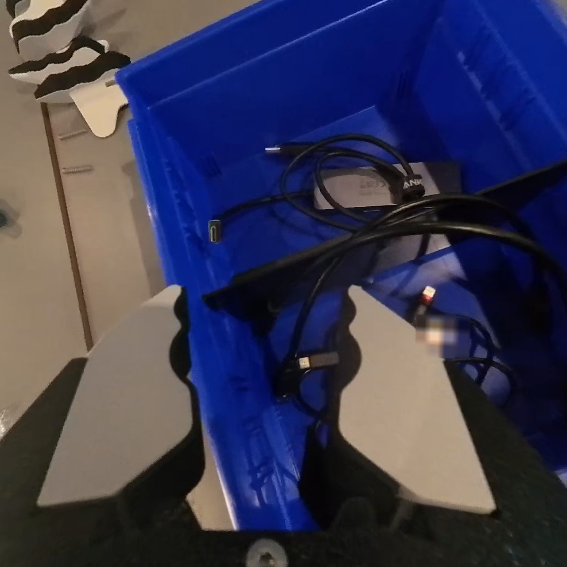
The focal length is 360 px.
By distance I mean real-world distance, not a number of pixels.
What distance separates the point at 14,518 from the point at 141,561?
25 mm

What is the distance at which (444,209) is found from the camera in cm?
18.3

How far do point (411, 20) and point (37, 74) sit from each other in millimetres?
317

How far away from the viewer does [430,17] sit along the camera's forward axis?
9.88 inches

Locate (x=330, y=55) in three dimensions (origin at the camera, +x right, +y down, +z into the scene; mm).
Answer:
(29, -147, 249)

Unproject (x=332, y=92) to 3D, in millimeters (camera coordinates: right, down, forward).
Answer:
(33, -136, 274)

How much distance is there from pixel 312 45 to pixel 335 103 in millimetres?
51

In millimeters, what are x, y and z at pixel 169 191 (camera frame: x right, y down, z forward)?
(-68, -53, 211)

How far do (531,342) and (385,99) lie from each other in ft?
0.67

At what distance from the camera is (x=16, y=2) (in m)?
0.36

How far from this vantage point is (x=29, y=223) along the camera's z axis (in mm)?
314

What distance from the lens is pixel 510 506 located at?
0.06m

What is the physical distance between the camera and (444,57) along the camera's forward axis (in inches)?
10.07

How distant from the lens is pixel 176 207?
208mm

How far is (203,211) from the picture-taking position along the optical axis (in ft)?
0.84

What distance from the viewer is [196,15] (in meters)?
0.36

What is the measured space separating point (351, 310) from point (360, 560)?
0.240 feet

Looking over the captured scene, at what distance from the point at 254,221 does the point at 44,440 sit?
23.4 cm
